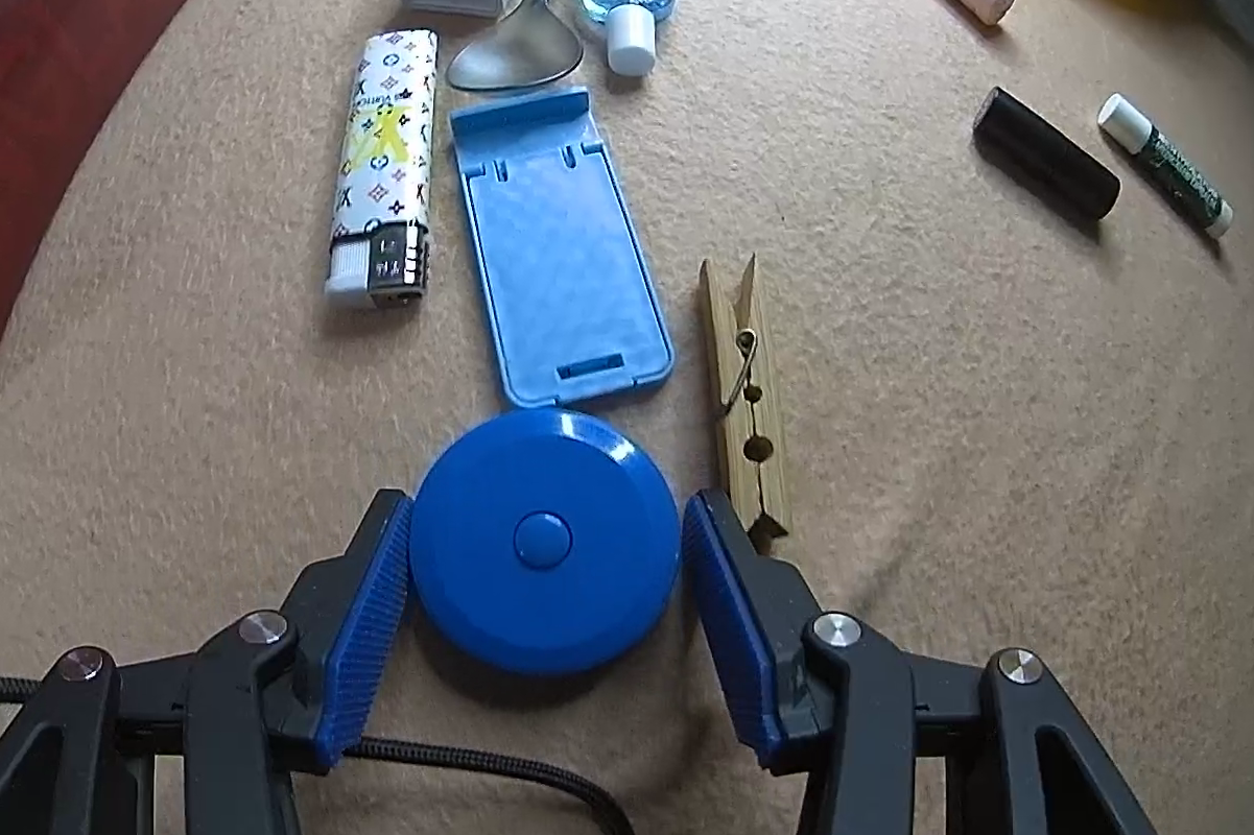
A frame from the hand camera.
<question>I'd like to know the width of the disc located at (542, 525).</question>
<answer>0.05 m.</answer>
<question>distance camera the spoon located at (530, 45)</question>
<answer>0.16 m.</answer>
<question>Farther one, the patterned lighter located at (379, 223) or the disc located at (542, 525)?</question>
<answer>The patterned lighter.</answer>
